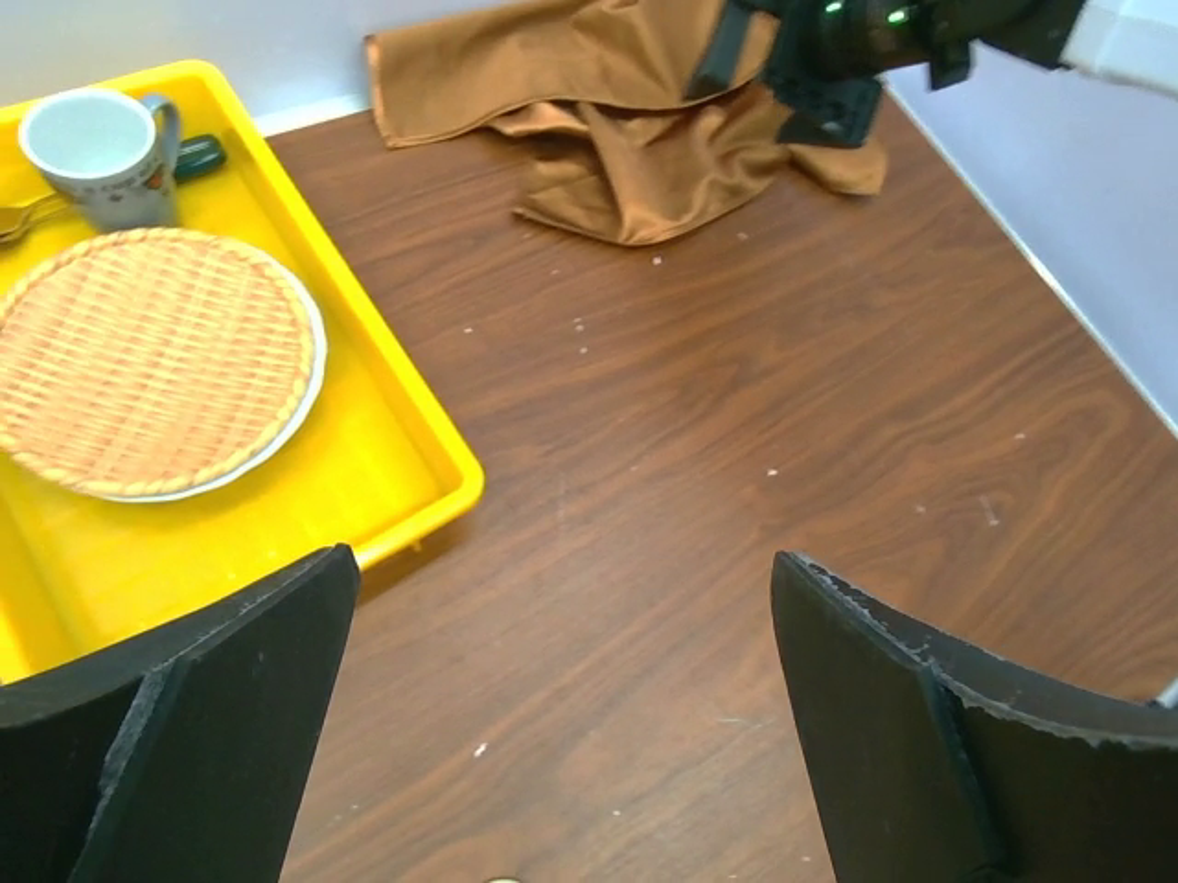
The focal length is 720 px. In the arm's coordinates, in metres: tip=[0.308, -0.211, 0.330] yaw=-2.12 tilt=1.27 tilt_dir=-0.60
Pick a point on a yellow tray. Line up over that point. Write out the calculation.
Yellow tray: pixel (378, 468)
Where the gripper would land: (484, 701)
Gap right in the picture ~ -0.079 m
Gap up in the picture ~ 0.142 m
Picture right, in the arm's axes = (cos(yaw), sin(yaw)) = (cos(-2.12), sin(-2.12)) = (-0.522, -0.853)
Picture up, in the arm's axes = (-sin(yaw), cos(yaw)) = (0.853, -0.522)
Move = gap right * picture right + gap up * picture up = -0.079 * (-0.522, -0.853) + 0.142 * (0.853, -0.522) = (0.162, -0.007) m
Target = tip + move = (0.308, -0.211) + (0.162, -0.007) = (0.470, -0.218) m
Length of the move = sqrt(0.162**2 + (-0.007)**2) = 0.162 m
Lined up before the move (within 0.02 m)? 0.162 >= 0.02, so no
